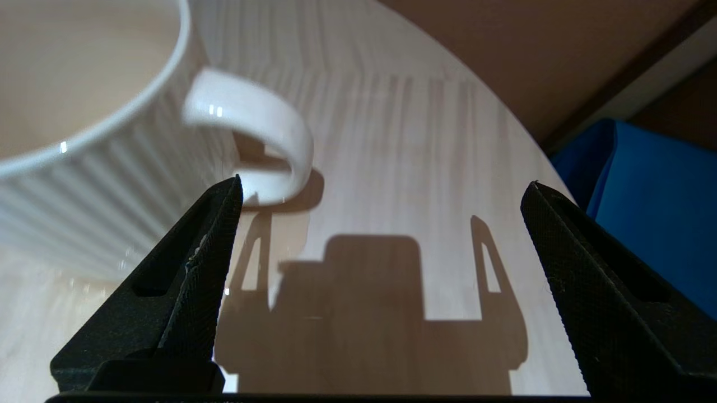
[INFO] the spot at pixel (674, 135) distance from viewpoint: 17.7 in
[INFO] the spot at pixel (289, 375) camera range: 6.0 in
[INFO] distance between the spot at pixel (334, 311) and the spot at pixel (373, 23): 8.1 in
